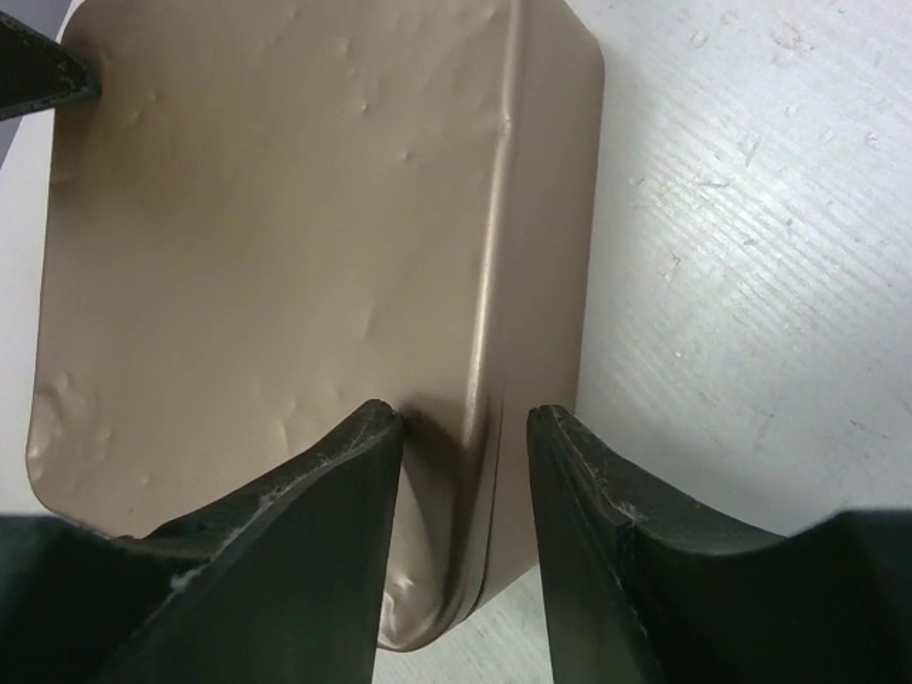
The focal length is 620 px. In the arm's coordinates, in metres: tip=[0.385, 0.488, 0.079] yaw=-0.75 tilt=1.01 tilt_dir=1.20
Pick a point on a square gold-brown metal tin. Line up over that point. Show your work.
Square gold-brown metal tin: at (325, 164)
Where the gripper would land: (461, 416)
Error right in the image ≈ -0.039 m
Error up in the image ≈ 0.066 m
Image right, in the arm's axes = (cos(yaw), sin(yaw)) = (cos(-0.75), sin(-0.75)) = (0.732, -0.682)
Image up, in the arm's axes = (-sin(yaw), cos(yaw)) = (0.682, 0.732)
Move = error right · image right + error up · image up = -0.039 · (0.732, -0.682) + 0.066 · (0.682, 0.732) = (0.016, 0.075) m
Target = tip + move = (0.385, 0.488) + (0.016, 0.075) = (0.401, 0.563) m
Distance to move = √(0.016² + 0.075²) = 0.077 m
Lined up before moving (within 0.02 m)? 0.077 ≥ 0.02, so no
